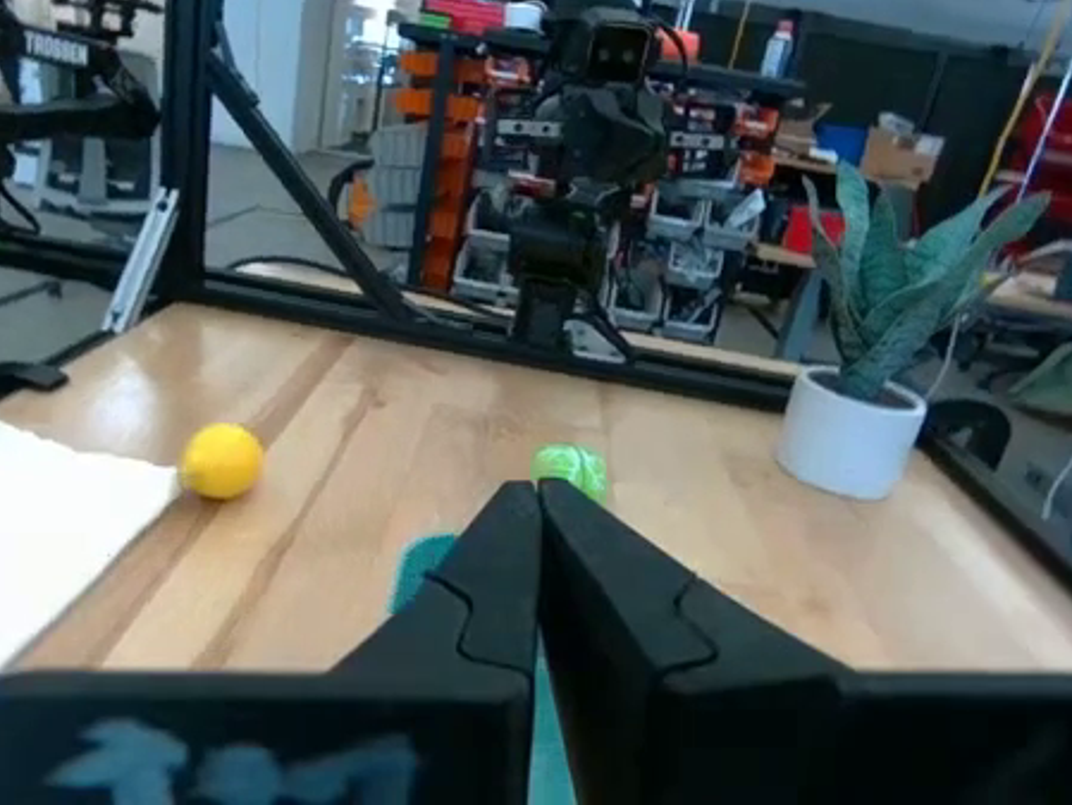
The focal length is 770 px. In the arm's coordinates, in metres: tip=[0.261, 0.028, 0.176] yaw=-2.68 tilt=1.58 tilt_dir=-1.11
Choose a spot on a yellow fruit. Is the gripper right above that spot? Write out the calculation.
Yellow fruit: pixel (220, 462)
Where the gripper would land: below the picture
Error right in the picture ≈ -0.115 m
Error up in the picture ≈ 0.264 m
Picture right, in the arm's axes = (cos(yaw), sin(yaw)) = (cos(-2.68), sin(-2.68)) = (-0.895, -0.445)
Picture up, in the arm's axes = (-sin(yaw), cos(yaw)) = (0.445, -0.895)
Move = error right * picture right + error up * picture up = -0.115 * (-0.895, -0.445) + 0.264 * (0.445, -0.895) = (0.220, -0.185) m
Target = tip + move = (0.261, 0.028) + (0.220, -0.185) = (0.481, -0.157) m
Distance to move = sqrt(0.220^2 + (-0.185)^2) = 0.287 m
Lined up (within 0.02 m)? 0.287 >= 0.02, so no
